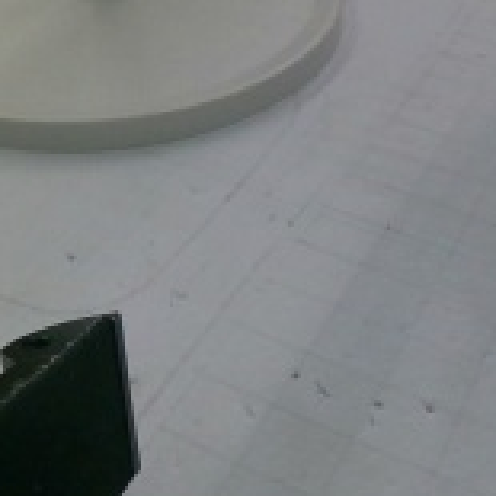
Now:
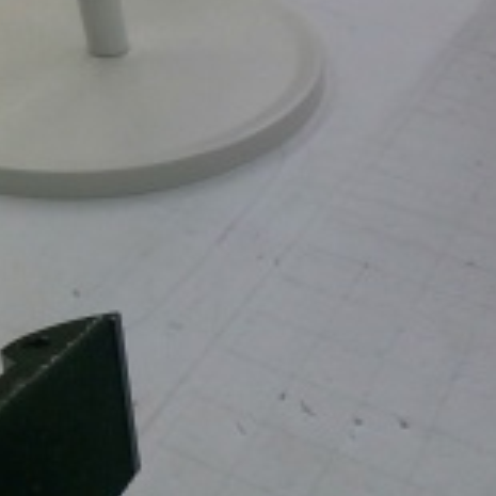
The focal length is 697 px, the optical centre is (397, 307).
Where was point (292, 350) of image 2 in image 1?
[307, 323]
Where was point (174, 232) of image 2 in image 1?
[178, 189]
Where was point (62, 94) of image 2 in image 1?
[57, 35]
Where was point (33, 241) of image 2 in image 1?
[25, 199]
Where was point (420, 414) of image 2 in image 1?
[447, 397]
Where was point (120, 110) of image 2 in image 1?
[119, 53]
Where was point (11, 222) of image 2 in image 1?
[1, 177]
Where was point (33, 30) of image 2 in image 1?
out of view
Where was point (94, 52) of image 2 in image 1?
out of view
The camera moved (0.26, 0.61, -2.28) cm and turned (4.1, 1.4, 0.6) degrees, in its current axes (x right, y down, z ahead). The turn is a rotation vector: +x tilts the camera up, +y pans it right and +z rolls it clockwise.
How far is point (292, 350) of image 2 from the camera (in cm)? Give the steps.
Same point in image 1: (307, 323)
Lens distortion: small
With the camera's turn undone = (307, 323) rotated by (-4.1, -1.4, -0.6) degrees = (290, 374)
Disparity in y = 374 - 350 = 24 px
Pixels from centre = 374 - 307 = 67 px
Depth = (focal length * move down - pixels from centre * move ahead) / disparity = (697 * 0.61 - 67 * (-2.28)) / 24 = (425.17 - (-152.76)) / 24 = 577.93 / 24 = 24.1 cm
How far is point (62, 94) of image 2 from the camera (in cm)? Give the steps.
Same point in image 1: (57, 35)
Lens distortion: small
With the camera's turn undone = (57, 35) rotated by (-4.1, -1.4, -0.6) degrees = (42, 92)
Disparity in x = 42 - 62 = -20 px
Pixels from centre = 42 - 397 = -355 px
Depth = (focal length * move right - pixels from centre * move ahead) / disparity = (697 * 0.26 - (-355) * (-2.28)) / (-20) = (181.22 - 809.4) / (-20) = -628.18 / (-20) = 31.4 cm
